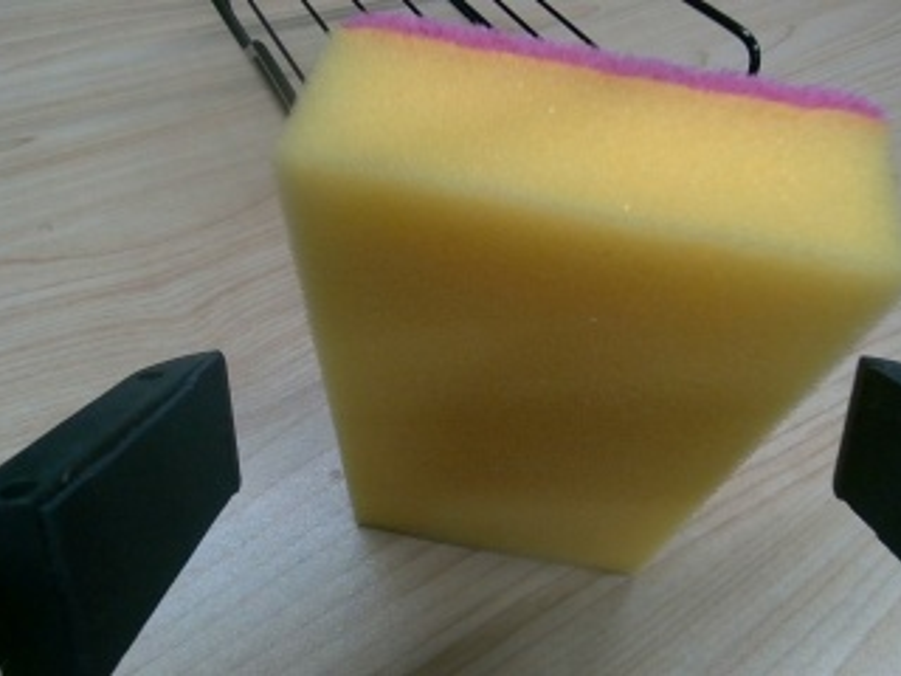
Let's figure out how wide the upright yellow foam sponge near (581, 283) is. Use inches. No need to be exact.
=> 3
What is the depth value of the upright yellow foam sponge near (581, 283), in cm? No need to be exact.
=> 7
